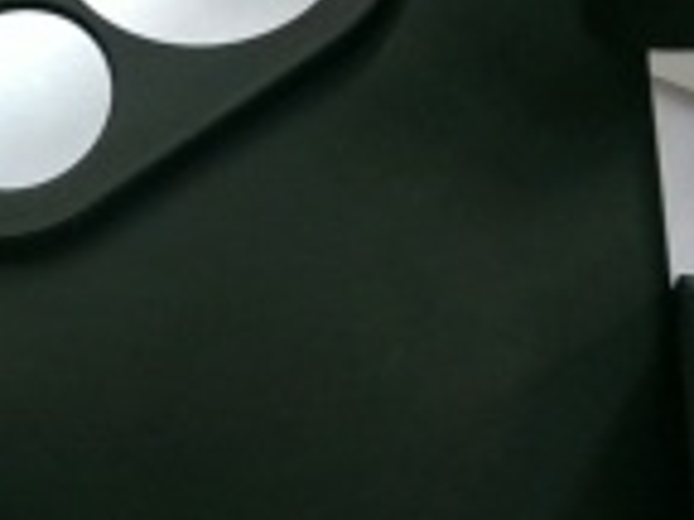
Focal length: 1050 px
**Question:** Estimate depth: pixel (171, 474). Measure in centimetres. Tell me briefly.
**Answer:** 8.1 cm, roughly.

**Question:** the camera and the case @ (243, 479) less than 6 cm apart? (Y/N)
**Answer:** N

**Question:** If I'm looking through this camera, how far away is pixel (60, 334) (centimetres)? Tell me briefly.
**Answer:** Close to 8.0 cm.

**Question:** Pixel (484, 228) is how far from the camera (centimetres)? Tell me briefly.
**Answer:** 8.8 cm from the camera.

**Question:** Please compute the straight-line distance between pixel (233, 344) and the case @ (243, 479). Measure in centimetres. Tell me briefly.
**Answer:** approx 1.1 cm

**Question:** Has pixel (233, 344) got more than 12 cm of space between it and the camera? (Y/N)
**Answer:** N

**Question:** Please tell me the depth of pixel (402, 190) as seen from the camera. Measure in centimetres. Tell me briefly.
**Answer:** That's 8.7 cm.

